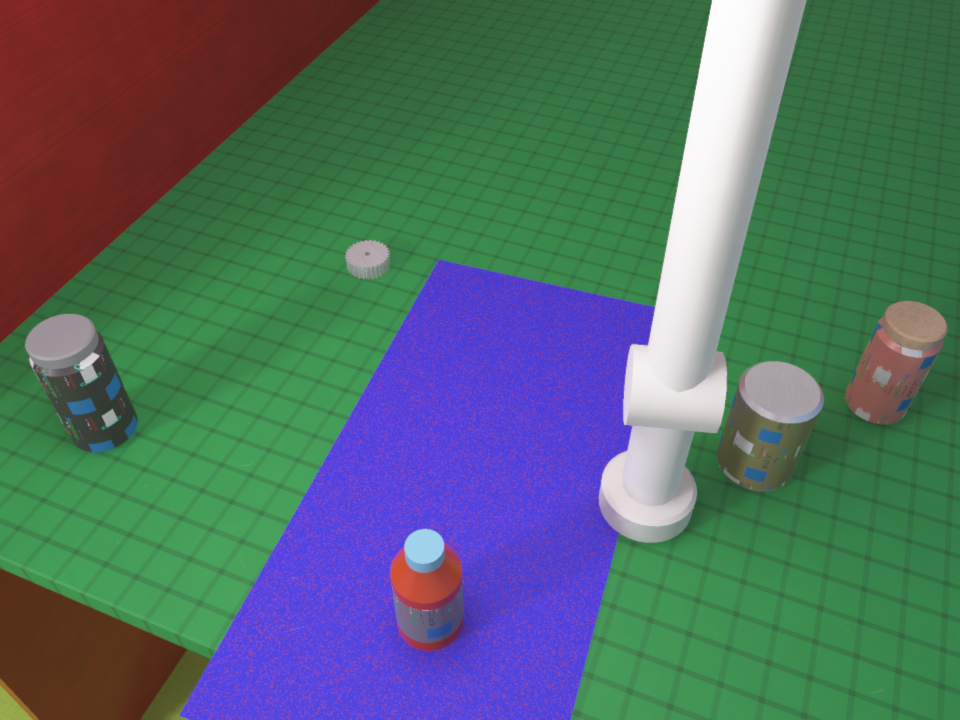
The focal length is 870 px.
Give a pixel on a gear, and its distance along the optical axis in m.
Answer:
[368, 259], 1.042 m

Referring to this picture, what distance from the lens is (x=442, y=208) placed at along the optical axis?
114.1 cm

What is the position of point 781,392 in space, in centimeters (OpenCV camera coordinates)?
(26.8, 2.9, 77.4)

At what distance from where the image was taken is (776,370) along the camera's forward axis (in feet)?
2.60

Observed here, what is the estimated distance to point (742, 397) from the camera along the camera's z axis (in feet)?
2.54

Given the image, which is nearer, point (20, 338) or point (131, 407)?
point (131, 407)

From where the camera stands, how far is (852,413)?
2.956 feet

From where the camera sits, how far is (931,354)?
0.81 meters

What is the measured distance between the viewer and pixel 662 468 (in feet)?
2.42

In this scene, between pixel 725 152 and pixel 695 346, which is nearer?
pixel 725 152

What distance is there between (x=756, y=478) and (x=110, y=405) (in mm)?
615

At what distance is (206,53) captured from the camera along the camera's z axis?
1.16 m

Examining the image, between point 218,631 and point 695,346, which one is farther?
point 218,631

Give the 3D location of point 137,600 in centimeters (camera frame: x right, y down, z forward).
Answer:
(-29.7, 20.8, 75.4)

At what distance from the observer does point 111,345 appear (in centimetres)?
96.7

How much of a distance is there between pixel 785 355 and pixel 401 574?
52.0 cm

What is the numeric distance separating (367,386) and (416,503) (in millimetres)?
159

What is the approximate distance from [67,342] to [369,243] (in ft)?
1.28
